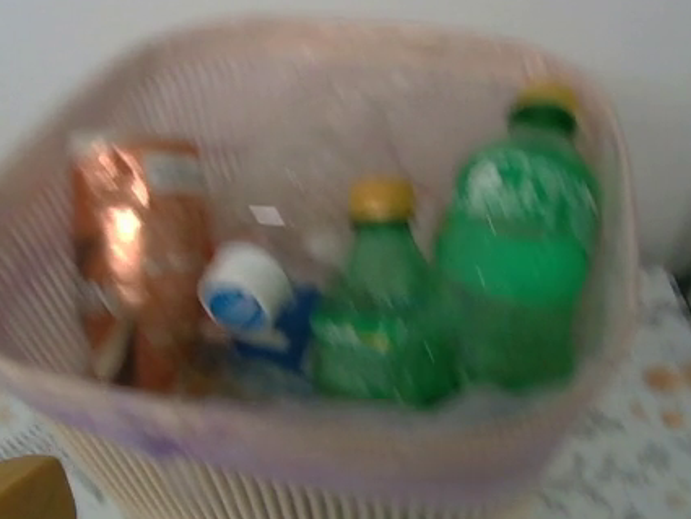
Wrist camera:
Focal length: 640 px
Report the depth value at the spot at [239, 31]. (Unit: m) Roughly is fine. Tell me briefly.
0.35 metres from the camera.
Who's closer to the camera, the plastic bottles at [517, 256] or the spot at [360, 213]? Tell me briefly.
That's the plastic bottles at [517, 256].
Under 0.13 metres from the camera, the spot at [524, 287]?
No.
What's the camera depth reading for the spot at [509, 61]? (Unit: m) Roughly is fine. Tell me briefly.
That's 0.33 metres.
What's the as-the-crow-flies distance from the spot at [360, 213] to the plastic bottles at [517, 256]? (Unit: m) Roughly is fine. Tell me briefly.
I get 0.07 metres.
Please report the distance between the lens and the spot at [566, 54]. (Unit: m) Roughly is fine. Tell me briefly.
The spot at [566, 54] sits about 0.51 metres away.
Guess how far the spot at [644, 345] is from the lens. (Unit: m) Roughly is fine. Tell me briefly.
Around 0.55 metres.
